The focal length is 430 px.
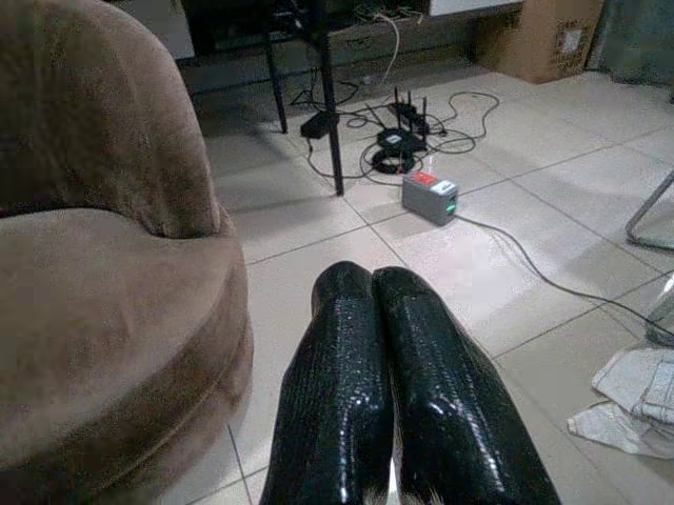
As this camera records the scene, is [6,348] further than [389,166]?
No

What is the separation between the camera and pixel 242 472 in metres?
0.758

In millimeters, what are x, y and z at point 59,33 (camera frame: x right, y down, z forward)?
(-442, -342, 667)

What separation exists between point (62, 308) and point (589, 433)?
2.857 ft

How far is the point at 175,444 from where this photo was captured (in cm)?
63.5

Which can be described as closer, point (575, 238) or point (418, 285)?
point (418, 285)

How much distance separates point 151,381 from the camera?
527mm

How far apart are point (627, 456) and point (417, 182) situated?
0.811 m

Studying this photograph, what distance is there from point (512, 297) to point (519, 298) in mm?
17

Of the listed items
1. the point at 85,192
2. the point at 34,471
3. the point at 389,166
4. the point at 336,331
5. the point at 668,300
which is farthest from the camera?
the point at 389,166

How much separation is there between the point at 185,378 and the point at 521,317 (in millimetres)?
744

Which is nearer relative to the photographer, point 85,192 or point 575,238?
point 85,192

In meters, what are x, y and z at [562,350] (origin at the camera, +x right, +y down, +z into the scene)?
(0.477, 0.217, 0.898)

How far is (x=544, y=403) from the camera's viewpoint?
32.06 inches

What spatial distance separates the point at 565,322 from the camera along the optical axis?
3.128 ft

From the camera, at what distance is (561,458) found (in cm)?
73.7

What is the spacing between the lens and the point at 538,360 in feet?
2.907

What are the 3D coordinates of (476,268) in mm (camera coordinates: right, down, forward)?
(361, 53, 1111)

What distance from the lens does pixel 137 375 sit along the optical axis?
1.690 feet

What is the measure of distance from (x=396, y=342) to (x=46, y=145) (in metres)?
0.859

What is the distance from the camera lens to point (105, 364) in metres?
0.503

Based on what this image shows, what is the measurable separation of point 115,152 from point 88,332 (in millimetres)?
299

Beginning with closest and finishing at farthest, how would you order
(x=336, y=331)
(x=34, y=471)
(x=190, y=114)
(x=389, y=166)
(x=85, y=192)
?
(x=336, y=331) → (x=34, y=471) → (x=190, y=114) → (x=85, y=192) → (x=389, y=166)
